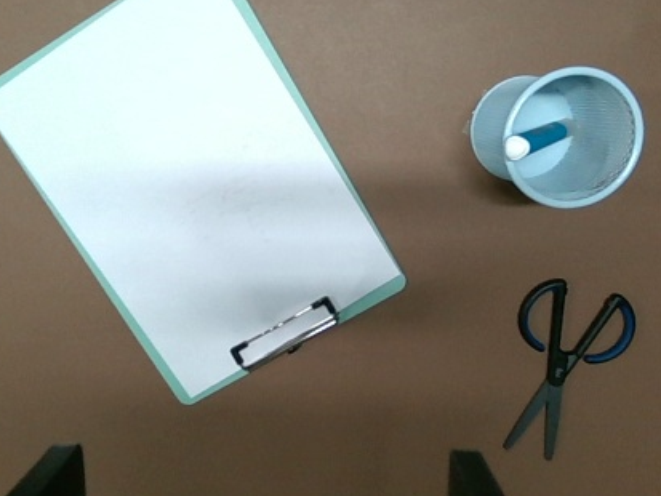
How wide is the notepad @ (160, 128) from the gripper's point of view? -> I'd put it at 21.9 cm.
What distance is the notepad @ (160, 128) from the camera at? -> It's 48.9 cm away.
